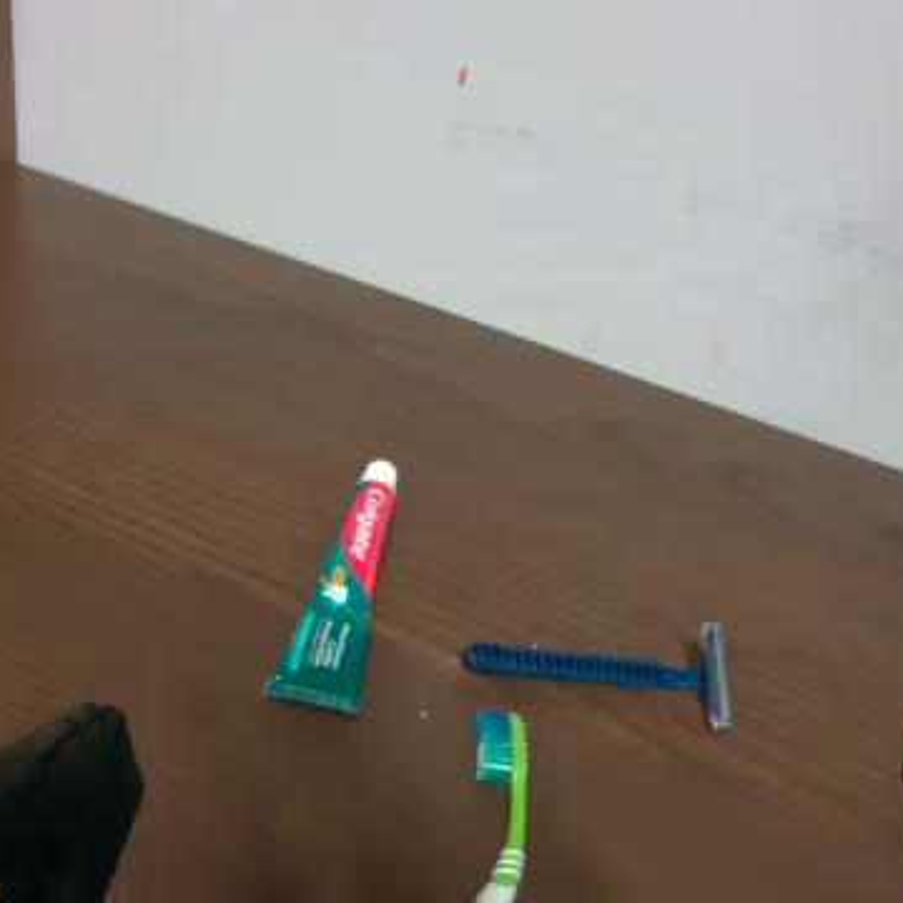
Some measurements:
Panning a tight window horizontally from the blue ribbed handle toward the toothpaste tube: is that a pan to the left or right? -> Left.
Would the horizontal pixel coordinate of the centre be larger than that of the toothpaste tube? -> Yes.
